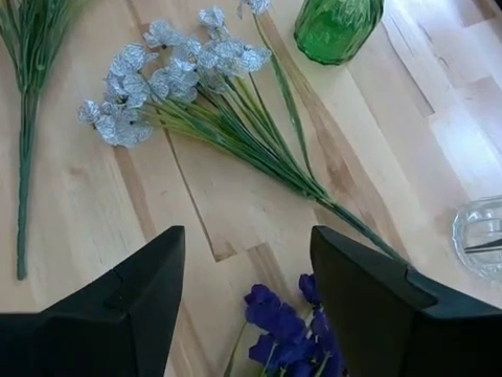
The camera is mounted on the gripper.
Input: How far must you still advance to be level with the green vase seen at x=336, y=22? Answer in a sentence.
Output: The gripper's remaining advance to be level with the green vase seen at x=336, y=22 is 20.3 centimetres.
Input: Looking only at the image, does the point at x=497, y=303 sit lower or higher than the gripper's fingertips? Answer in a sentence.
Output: In the image, the point at x=497, y=303 appears lower than the gripper's fingertips.
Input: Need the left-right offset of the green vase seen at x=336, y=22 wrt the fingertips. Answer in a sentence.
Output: The lateral offset of the green vase seen at x=336, y=22 from the gripper fingertips is 7.9 centimetres right.
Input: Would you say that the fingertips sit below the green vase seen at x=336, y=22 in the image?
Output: Yes.
